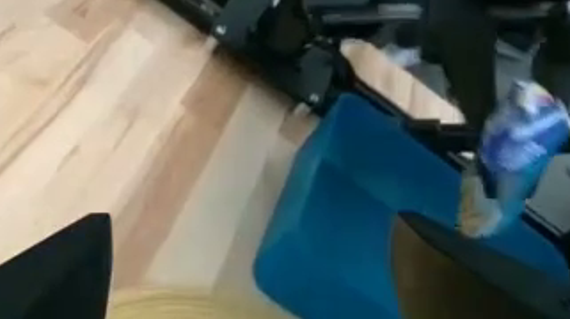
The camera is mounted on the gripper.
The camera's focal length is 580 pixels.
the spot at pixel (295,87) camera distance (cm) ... 54.6
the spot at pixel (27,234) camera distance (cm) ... 33.4
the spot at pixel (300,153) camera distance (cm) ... 50.4
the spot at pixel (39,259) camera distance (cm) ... 8.0
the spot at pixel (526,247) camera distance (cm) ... 54.3
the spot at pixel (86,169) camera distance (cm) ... 38.5
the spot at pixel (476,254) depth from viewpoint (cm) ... 9.0
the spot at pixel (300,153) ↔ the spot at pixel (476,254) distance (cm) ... 41.5
